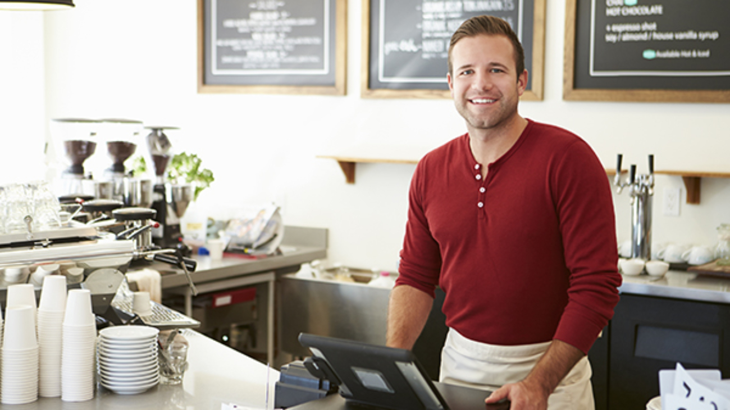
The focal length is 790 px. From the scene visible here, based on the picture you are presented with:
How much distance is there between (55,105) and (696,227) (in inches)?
144

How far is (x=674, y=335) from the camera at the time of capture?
270cm

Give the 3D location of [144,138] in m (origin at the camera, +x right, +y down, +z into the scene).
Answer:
(-1.03, -0.31, 3.68)

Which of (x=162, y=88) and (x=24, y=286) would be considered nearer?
(x=24, y=286)

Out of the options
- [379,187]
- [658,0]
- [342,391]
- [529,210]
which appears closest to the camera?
[342,391]

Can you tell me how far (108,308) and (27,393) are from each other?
0.31 metres

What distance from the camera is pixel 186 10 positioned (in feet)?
13.9

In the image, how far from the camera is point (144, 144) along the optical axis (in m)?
3.83

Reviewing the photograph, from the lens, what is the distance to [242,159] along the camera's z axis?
4.15 meters

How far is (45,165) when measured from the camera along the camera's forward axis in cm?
451

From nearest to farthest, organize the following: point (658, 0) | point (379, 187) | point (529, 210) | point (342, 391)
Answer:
point (342, 391)
point (529, 210)
point (658, 0)
point (379, 187)

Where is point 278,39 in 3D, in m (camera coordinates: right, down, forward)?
(-0.44, -0.84, 3.96)

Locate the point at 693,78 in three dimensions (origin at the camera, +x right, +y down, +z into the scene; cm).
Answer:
(128, -50, 307)

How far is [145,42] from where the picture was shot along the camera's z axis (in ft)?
14.5

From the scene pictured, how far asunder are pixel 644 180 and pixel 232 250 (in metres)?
1.83

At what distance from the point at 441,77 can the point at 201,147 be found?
56.9 inches

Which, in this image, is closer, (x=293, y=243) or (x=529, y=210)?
(x=529, y=210)

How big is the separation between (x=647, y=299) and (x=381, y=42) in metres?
1.71

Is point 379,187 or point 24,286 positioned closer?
point 24,286

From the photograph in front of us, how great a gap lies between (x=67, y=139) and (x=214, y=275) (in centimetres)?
84

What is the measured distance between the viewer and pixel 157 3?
4340 mm

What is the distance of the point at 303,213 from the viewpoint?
402 centimetres

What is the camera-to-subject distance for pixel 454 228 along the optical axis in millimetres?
1838
